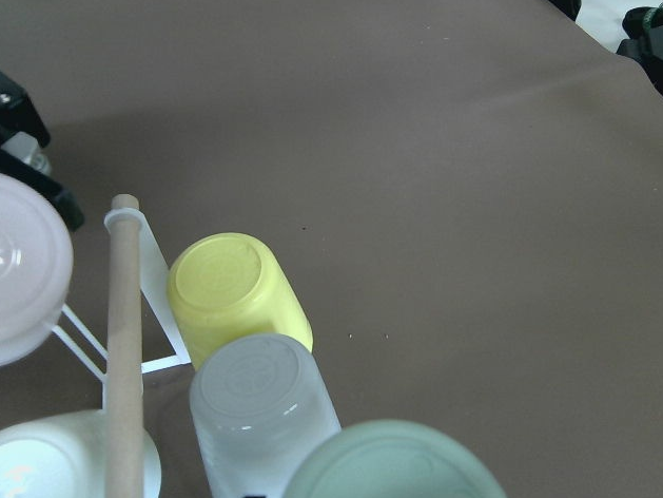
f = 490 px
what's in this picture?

Several pastel-coloured cups and a white rack with a wooden rod sit on a brownish-grey surface, with some black hardware at the edges.

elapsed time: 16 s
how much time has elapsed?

16 s have elapsed.

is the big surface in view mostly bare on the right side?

Yes, the right side of the surface is mostly empty.

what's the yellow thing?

an upside-down cup

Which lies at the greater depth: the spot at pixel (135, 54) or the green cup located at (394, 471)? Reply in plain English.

The spot at pixel (135, 54) is the farther one.

